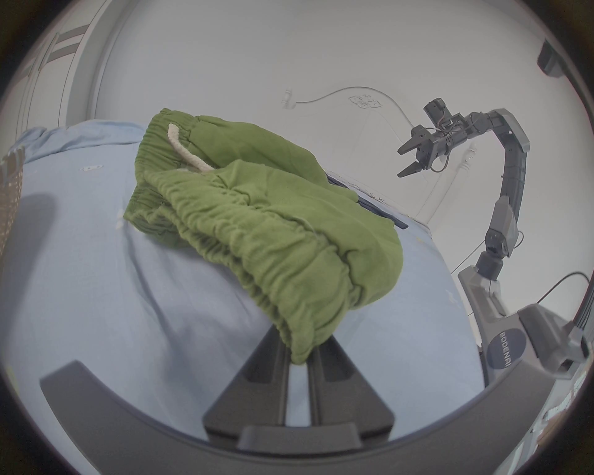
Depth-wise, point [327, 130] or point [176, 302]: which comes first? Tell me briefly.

Point [176, 302] is closer.

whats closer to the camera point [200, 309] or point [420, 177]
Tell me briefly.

Closer: point [200, 309]

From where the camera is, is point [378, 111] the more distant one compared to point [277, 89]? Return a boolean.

False

